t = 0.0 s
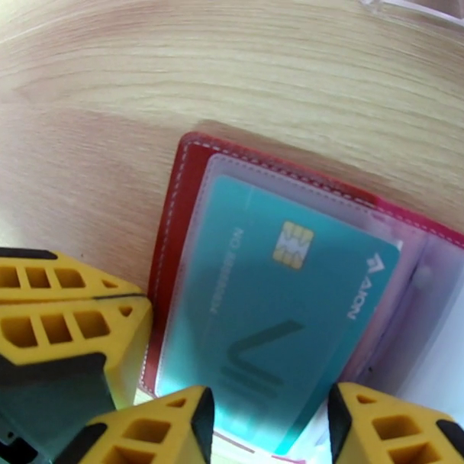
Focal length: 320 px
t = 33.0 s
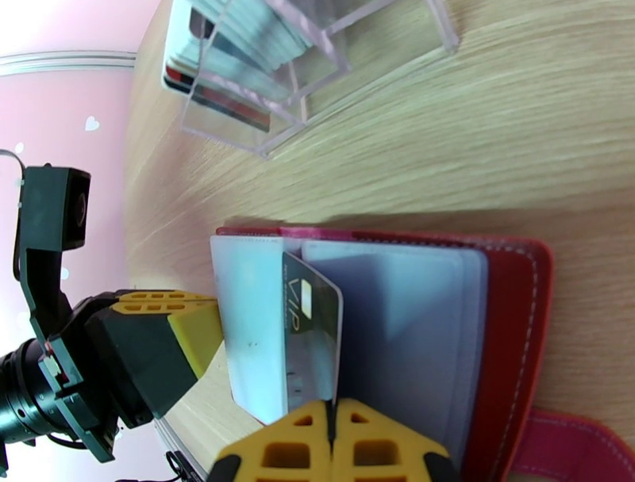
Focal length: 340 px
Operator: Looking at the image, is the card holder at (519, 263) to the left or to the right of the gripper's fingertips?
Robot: right
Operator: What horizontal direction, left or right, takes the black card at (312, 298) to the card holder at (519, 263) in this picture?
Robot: right
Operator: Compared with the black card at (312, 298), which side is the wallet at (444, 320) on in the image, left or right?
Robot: right
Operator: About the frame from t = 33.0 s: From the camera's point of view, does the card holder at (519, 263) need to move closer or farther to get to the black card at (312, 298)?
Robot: farther
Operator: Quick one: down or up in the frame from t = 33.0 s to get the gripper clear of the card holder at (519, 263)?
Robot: down
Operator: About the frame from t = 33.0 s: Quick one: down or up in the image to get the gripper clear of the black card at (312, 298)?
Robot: down
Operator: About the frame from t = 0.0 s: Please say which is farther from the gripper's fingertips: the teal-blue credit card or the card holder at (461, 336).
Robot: card holder
